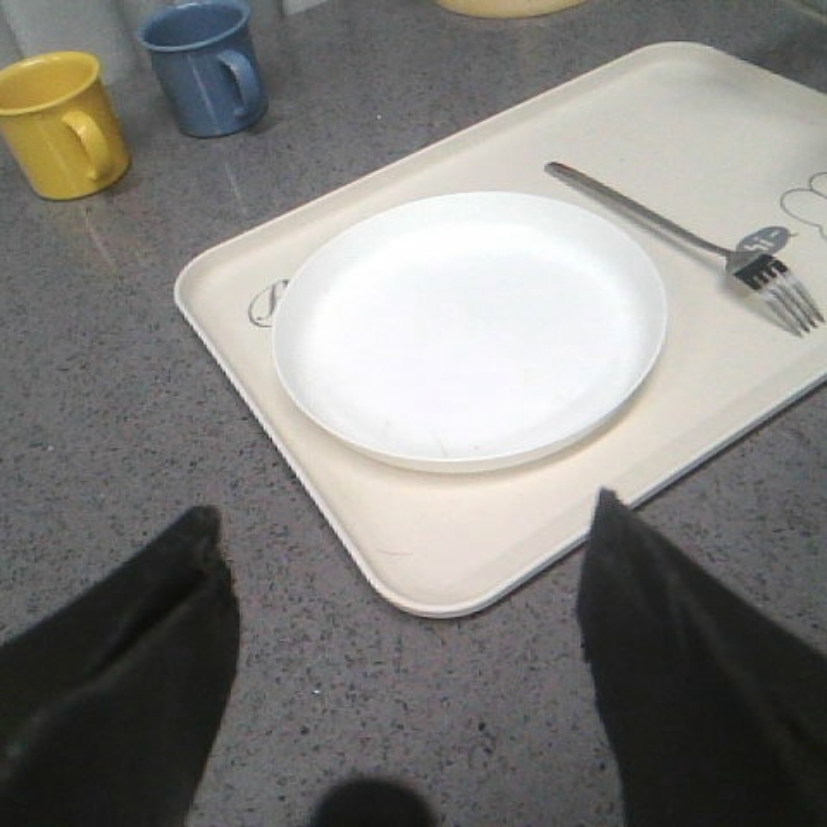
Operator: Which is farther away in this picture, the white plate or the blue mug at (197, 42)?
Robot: The blue mug
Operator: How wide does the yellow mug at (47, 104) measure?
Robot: 6.6 centimetres
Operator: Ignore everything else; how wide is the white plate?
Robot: 18.0 centimetres
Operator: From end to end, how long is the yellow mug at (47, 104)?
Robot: 9.3 centimetres
